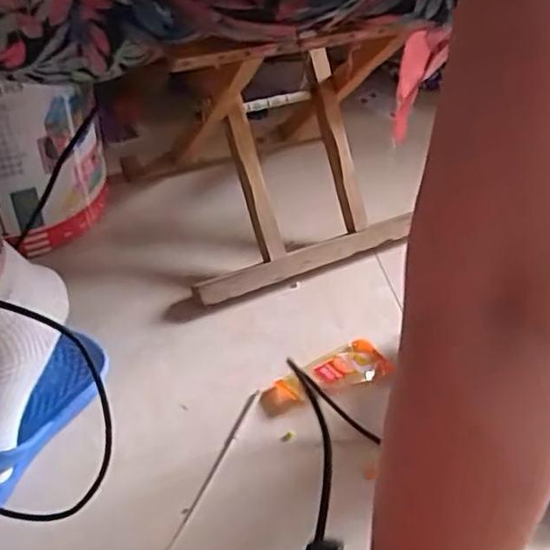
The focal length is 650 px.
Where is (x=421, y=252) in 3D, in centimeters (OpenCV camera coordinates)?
(6.2, -0.9, 27.4)

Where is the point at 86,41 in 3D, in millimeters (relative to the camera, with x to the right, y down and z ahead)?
(-115, -142, 401)

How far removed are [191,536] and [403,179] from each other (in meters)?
0.635

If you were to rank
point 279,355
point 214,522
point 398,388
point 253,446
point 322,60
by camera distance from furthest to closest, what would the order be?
point 322,60 > point 279,355 > point 253,446 > point 214,522 > point 398,388

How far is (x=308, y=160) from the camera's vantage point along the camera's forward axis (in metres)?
0.933

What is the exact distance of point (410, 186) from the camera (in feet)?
3.193

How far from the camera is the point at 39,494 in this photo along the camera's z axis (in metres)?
0.557

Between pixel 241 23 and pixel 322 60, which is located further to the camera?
pixel 322 60

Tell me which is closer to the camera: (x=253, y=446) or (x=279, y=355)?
(x=253, y=446)

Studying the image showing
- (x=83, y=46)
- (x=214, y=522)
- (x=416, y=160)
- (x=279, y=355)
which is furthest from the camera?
(x=416, y=160)

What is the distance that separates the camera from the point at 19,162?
64.8 cm

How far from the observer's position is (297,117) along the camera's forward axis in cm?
85.3

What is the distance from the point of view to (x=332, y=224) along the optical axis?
0.928 m

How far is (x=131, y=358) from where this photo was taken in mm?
623

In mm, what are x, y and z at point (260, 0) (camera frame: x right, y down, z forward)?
(-9, -164, 393)

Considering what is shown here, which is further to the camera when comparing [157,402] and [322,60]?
[322,60]

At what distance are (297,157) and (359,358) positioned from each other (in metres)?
0.395

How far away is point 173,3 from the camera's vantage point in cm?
41.8

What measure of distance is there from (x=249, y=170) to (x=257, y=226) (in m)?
0.059

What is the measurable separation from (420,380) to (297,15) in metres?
0.241

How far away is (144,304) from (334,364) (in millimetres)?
205

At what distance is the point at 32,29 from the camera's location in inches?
13.97

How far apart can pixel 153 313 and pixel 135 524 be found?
0.733ft
